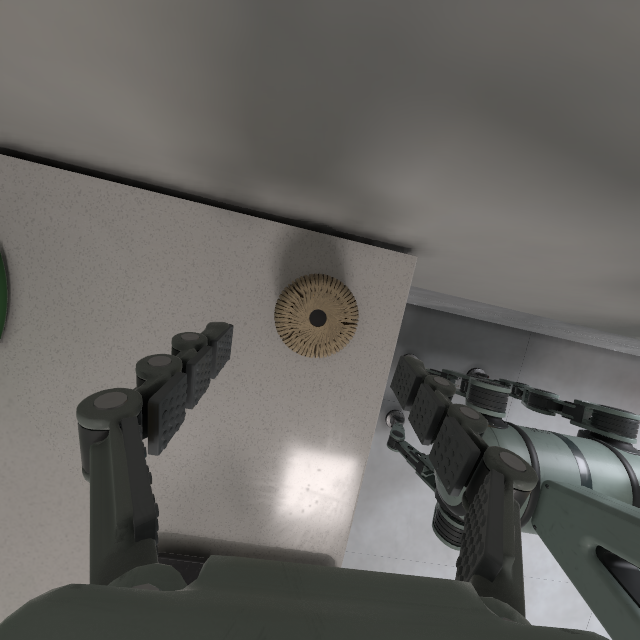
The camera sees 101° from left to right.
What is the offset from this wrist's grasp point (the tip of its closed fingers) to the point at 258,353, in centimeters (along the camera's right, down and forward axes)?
(-6.4, 1.2, 13.5)

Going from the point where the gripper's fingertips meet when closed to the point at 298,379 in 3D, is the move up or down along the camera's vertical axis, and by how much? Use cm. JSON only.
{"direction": "down", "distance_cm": 4.1}

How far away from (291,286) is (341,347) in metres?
0.07

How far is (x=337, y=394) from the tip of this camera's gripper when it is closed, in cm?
15.8

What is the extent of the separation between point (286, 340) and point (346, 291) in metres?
0.06

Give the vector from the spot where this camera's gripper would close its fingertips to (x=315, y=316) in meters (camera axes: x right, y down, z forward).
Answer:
(-0.001, -0.027, 0.065)

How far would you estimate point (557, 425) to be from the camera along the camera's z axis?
1.33m

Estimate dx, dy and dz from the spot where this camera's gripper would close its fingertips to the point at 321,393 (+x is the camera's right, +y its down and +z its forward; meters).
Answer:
(0.004, 0.057, 0.144)

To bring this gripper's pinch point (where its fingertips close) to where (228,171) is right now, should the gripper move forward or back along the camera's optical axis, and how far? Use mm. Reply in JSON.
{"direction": "forward", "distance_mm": 50}

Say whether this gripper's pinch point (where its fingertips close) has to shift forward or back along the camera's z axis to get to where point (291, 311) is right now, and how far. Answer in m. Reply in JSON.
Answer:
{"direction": "forward", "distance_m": 0.063}

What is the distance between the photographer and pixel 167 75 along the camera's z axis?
0.369ft

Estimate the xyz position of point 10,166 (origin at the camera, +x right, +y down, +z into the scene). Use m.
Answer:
(-0.297, -0.147, 0.251)

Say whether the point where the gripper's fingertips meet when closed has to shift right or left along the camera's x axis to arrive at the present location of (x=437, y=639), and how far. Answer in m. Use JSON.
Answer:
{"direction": "right", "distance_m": 0.017}

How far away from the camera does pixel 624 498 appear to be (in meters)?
0.61

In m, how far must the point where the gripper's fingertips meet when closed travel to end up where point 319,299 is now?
0.07

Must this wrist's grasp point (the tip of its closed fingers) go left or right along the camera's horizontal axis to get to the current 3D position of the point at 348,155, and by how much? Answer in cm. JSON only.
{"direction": "right", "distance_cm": 1.8}

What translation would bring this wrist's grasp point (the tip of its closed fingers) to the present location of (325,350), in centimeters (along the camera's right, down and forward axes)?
(0.7, 0.1, 6.8)

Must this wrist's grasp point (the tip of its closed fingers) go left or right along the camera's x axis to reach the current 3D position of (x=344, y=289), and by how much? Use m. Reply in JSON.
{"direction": "right", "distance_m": 0.023}

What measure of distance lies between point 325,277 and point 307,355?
6.7cm

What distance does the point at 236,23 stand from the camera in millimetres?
83
